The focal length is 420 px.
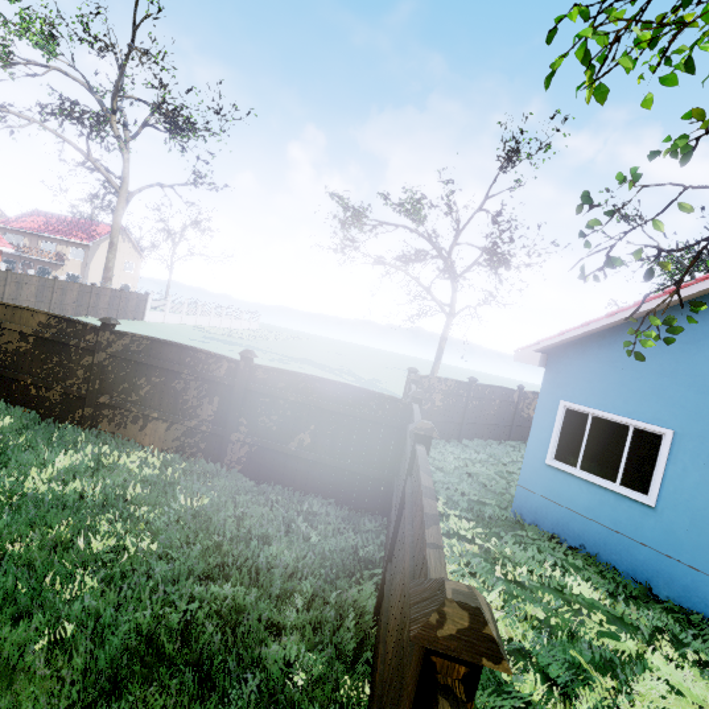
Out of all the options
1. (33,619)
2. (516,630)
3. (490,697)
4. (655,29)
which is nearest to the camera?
(655,29)

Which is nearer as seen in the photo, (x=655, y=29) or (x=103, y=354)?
(x=655, y=29)

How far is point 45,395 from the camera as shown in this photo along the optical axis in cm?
883

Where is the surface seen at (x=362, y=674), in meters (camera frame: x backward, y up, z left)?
(-4.40, -3.23, -0.07)

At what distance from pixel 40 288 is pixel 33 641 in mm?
28705

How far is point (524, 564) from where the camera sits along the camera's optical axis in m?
7.45

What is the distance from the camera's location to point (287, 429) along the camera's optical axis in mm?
8216

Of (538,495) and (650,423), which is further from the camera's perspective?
(538,495)

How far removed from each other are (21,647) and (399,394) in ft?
82.8

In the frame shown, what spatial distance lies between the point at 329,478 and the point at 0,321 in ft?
25.9

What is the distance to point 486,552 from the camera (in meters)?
7.89

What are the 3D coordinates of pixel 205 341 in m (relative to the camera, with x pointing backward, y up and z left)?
(-31.84, 1.06, 11.50)

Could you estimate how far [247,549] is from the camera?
5.85 meters

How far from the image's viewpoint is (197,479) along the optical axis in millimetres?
7862

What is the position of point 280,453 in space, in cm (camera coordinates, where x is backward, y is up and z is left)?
(-825, -192, 147)

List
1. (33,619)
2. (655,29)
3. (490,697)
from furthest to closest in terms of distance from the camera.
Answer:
(490,697)
(33,619)
(655,29)

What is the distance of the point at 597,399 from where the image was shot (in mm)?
8776

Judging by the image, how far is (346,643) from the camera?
463 centimetres

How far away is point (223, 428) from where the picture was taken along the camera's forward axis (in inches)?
330

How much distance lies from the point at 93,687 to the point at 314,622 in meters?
2.27

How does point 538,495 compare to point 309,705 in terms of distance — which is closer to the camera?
point 309,705

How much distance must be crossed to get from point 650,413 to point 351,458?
5.56 m

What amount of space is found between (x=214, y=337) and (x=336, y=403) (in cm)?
3162
